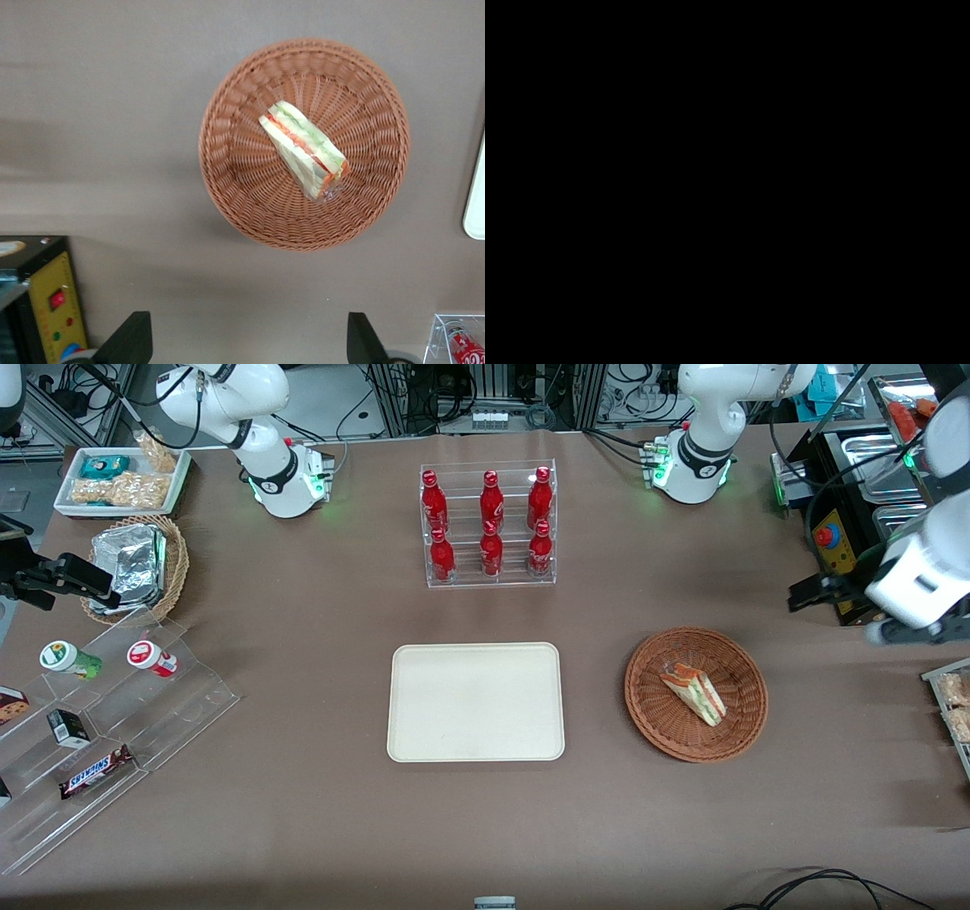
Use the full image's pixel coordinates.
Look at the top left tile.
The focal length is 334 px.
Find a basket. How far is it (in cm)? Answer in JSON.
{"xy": [249, 197], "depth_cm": 52.6}
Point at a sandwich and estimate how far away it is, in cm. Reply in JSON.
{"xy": [303, 162], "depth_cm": 41.0}
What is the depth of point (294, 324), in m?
0.619
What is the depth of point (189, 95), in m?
0.488
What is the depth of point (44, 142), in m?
0.506
